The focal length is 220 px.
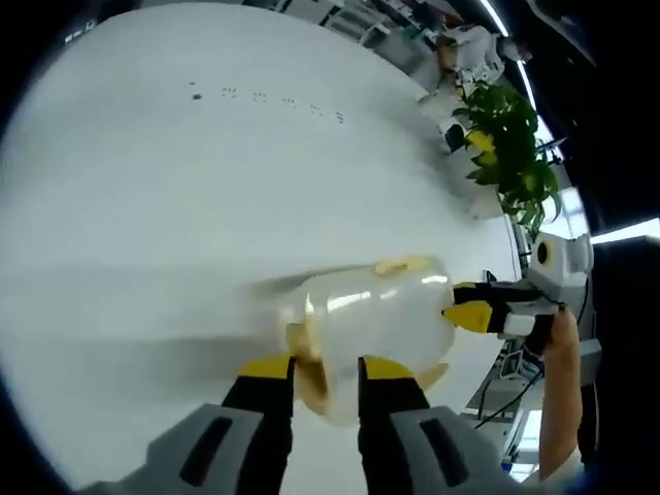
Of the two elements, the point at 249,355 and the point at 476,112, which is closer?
the point at 249,355

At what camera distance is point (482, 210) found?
0.427m

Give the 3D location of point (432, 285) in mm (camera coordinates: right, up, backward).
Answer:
(104, -29, -194)

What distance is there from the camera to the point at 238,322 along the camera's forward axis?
16.1cm

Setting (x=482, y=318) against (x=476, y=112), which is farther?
(x=476, y=112)

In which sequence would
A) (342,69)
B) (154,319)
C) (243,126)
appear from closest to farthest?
(154,319)
(243,126)
(342,69)

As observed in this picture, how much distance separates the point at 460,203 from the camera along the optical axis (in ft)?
1.559

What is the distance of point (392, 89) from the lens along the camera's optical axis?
47.6 cm

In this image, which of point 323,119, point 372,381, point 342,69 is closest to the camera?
point 372,381

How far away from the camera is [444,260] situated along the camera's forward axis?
0.355 metres

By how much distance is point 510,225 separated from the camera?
3.493ft

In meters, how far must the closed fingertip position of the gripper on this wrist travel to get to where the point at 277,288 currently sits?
0.077

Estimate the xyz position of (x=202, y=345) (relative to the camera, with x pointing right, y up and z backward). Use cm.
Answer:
(-9.6, -7.0, -14.0)

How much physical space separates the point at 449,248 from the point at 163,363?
1.507ft

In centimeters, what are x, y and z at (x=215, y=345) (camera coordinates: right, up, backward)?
(-8.8, -7.1, -14.5)

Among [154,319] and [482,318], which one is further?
[482,318]

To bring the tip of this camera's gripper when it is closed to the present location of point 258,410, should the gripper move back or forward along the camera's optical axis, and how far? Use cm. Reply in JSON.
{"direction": "back", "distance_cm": 6.3}

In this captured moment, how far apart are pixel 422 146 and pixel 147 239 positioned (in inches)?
21.21

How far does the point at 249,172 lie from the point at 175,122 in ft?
0.361

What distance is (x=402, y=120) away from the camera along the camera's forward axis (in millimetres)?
424

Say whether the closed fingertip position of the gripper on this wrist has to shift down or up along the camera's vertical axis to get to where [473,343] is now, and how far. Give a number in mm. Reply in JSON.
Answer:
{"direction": "down", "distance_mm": 148}

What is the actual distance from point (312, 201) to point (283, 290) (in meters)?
0.099

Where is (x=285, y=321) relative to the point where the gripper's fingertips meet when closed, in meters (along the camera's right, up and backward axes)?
(-0.034, -0.007, -0.058)

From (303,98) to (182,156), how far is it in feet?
0.663

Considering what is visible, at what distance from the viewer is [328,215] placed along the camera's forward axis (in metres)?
0.233

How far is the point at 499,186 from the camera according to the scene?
1.172ft

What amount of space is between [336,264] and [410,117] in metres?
0.498
